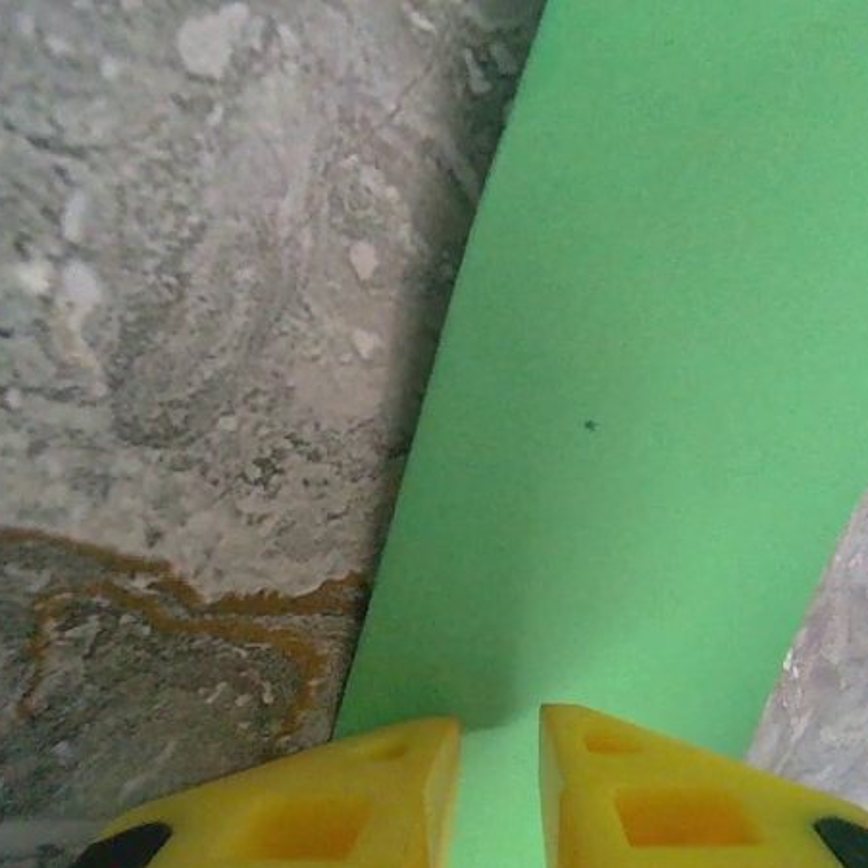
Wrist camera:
<question>How far must the arm move sideways so the gripper is aligned with the thin bright green paper sheet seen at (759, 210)?
1) right by 0.03 m 2) left by 0.03 m</question>
<answer>1) right by 0.03 m</answer>
<question>To aim the TCP right at the thin bright green paper sheet, is that up or down in the image?
1) down 2) up</question>
<answer>2) up</answer>
<question>how far forward must the claw go to be level with the thin bright green paper sheet
A rough figure will do.</question>
<answer>0.02 m.</answer>
